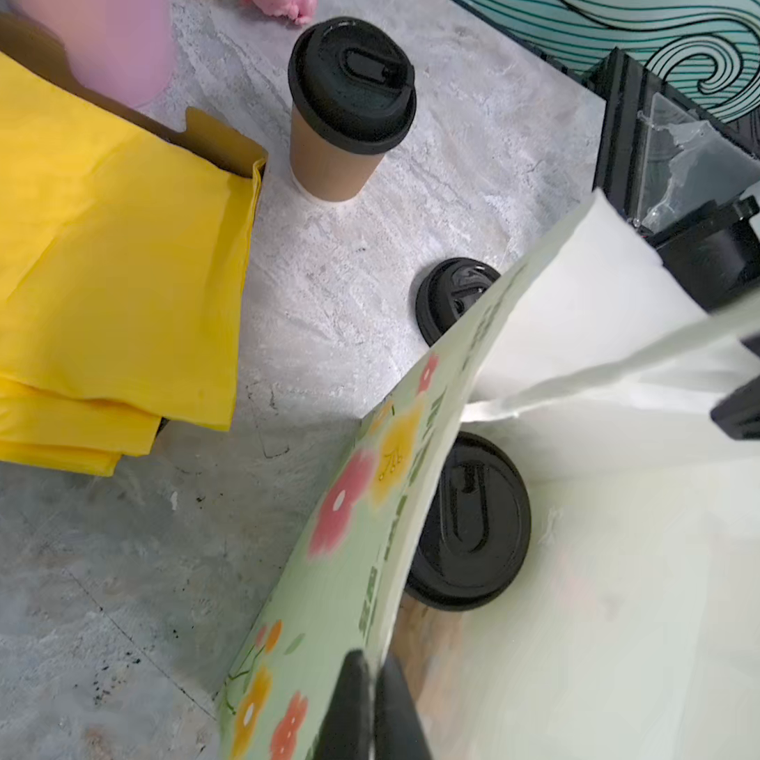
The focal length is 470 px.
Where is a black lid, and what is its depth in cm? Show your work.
Position in the image: (352, 72)
Endpoints: (313, 128), (393, 41)
Size in pixels = sqrt((393 - 313)^2 + (128 - 41)^2) = 118 px
Actual size: about 8.2 cm
Depth = focal length * actual size / size in pixels = 470 * 8.2 / 118 = 32.7 cm
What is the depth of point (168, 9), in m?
0.339
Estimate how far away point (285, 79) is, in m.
0.411
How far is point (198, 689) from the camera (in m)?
0.306
